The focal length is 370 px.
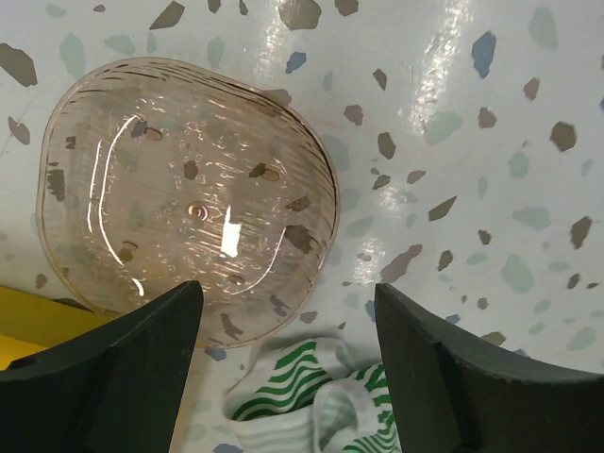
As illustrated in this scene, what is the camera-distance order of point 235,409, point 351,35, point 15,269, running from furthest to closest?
1. point 235,409
2. point 15,269
3. point 351,35

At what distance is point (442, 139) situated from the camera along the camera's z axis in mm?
187

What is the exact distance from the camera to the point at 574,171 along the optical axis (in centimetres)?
19.3

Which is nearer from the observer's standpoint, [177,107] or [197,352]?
[177,107]

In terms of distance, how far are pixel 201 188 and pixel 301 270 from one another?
0.236 feet

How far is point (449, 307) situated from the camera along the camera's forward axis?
222 mm

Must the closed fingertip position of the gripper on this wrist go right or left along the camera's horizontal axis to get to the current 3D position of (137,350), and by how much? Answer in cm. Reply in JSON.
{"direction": "left", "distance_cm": 3.4}

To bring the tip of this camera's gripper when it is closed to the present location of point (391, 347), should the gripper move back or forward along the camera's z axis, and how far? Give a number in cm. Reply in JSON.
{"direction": "back", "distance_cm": 2.4}

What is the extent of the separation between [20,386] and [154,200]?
15.5cm

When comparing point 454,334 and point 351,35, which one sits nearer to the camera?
point 454,334

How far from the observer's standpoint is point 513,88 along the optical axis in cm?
17.8

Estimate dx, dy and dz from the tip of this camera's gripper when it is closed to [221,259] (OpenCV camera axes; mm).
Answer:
(-41, -7, 63)

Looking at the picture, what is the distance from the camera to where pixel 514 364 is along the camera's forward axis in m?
0.07

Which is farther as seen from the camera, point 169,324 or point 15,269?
point 15,269

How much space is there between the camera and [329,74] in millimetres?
176

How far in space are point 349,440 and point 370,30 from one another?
0.24 metres

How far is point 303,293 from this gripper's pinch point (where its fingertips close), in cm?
7.2

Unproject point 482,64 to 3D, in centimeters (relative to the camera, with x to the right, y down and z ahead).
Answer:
(8.4, -7.9, 17.5)

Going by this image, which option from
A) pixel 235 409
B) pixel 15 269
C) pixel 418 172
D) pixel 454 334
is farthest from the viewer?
pixel 235 409

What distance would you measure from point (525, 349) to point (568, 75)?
163 mm

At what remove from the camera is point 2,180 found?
0.20 metres

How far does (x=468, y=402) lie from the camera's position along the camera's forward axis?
6.7 cm

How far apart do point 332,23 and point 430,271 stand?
0.14m

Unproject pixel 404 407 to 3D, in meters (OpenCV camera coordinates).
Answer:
(0.028, 0.052, 0.107)

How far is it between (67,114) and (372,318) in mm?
200

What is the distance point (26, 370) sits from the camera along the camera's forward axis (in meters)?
0.07

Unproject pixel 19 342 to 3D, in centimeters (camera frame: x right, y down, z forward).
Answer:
(-13.9, 5.4, 17.5)
